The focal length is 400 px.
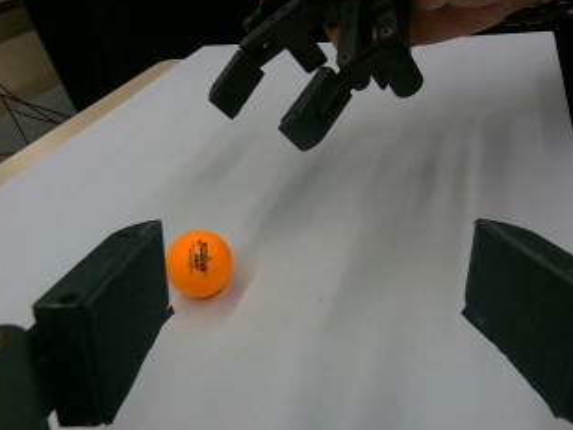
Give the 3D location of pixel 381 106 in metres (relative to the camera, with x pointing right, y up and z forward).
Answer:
(0.100, 0.115, 0.426)

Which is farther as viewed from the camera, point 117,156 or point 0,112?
point 0,112

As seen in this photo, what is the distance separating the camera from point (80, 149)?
0.447 m

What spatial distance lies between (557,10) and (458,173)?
12.5cm

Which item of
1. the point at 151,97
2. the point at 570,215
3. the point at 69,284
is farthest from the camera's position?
the point at 151,97

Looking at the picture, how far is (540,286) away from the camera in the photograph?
75 millimetres

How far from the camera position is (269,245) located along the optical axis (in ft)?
0.937

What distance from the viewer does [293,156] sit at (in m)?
0.376

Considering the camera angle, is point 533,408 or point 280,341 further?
point 280,341

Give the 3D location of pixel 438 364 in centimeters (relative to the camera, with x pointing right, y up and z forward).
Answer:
(7.6, -7.5, 20.1)

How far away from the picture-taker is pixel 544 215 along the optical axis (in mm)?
267

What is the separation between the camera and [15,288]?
0.933ft

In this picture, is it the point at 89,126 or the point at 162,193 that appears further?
the point at 89,126

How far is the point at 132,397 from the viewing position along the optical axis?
8.17 inches

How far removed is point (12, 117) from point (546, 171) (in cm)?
181.0

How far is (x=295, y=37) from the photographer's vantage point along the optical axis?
0.862ft

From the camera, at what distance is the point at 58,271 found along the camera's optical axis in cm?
29.3

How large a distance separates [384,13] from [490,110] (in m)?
0.227

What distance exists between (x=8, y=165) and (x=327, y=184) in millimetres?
399

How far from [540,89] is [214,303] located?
369mm

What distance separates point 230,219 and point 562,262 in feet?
0.845

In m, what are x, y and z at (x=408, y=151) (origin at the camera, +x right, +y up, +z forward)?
(0.108, 0.056, 0.354)

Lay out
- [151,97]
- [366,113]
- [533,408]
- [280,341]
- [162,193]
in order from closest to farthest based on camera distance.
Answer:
[533,408] → [280,341] → [162,193] → [366,113] → [151,97]
